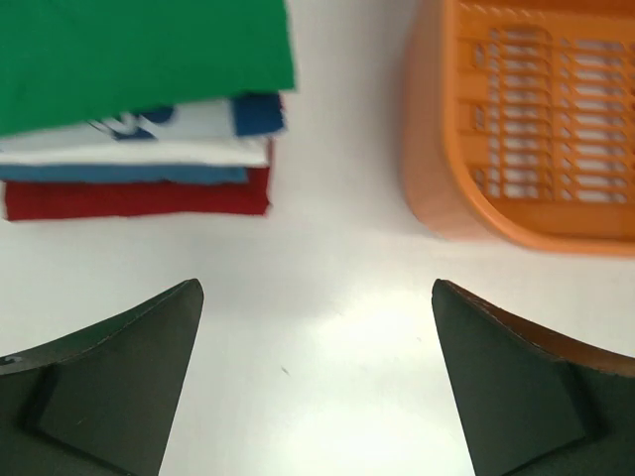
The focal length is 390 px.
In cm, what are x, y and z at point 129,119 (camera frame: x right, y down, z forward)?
(-13.4, -8.8, 27.3)

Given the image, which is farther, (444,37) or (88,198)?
(88,198)

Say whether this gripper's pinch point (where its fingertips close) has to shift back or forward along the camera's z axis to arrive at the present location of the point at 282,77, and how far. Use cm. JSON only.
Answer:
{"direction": "forward", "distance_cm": 10.7}

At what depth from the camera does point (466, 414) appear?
0.382ft

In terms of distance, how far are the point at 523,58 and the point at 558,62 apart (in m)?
0.04

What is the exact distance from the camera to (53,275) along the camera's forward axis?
0.36 meters

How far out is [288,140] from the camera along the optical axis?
0.38 metres

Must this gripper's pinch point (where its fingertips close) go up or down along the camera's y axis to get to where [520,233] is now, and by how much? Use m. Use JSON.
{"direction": "up", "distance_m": 0.023}

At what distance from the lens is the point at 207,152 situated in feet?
0.95

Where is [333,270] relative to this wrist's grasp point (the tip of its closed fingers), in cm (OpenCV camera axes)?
(1.5, 0.8, 23.0)

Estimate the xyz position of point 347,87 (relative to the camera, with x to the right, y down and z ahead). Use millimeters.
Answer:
(28, -158, 392)

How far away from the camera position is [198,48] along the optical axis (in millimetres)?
256

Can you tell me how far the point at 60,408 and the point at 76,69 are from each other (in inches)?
10.25

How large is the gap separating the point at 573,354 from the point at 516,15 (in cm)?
43.8

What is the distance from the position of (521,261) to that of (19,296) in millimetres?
488

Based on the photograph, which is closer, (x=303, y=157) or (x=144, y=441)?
(x=144, y=441)

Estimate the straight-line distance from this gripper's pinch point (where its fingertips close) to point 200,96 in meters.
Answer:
0.17

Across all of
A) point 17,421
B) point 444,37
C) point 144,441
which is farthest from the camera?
point 444,37

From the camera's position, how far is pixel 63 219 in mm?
365

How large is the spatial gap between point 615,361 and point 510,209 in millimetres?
335

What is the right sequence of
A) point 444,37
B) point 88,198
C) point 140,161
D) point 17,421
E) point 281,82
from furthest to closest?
point 88,198 > point 140,161 > point 281,82 > point 444,37 > point 17,421

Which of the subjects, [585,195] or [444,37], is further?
[585,195]

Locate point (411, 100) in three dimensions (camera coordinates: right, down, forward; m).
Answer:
(0.077, -0.121, 0.327)

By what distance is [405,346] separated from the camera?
380 millimetres

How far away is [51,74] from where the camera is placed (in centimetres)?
25.4

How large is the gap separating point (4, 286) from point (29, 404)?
15.13 inches

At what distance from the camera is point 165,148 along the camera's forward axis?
285mm
